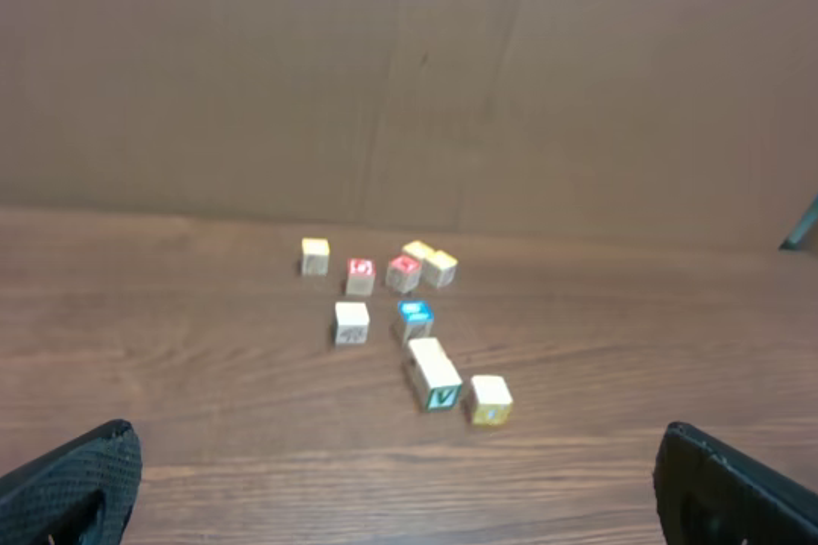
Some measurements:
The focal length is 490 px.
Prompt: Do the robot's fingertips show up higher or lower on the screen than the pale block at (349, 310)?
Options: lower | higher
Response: lower

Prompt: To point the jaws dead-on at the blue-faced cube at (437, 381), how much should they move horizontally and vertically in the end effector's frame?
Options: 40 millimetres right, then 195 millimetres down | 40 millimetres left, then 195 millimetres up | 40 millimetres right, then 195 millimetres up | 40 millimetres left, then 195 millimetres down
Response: 40 millimetres right, then 195 millimetres down

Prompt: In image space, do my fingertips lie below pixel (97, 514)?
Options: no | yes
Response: no

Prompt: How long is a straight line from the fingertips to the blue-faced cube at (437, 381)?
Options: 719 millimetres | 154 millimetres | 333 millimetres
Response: 333 millimetres

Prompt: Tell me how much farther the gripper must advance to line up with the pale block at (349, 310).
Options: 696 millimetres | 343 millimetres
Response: 343 millimetres

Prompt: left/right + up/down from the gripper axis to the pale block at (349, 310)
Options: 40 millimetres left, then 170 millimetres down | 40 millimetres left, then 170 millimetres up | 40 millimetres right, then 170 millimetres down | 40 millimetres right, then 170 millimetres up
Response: 40 millimetres left, then 170 millimetres down

